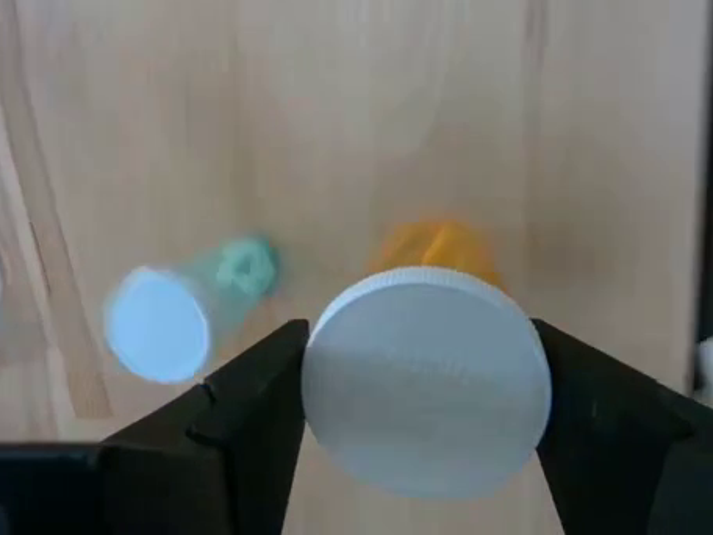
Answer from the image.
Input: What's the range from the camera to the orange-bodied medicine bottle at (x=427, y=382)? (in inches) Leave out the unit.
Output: 3.4
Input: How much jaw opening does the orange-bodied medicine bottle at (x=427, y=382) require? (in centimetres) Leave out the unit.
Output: 4.4
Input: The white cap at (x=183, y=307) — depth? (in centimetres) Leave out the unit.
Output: 11.4
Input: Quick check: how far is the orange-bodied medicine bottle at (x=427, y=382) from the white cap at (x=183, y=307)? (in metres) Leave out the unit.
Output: 0.060
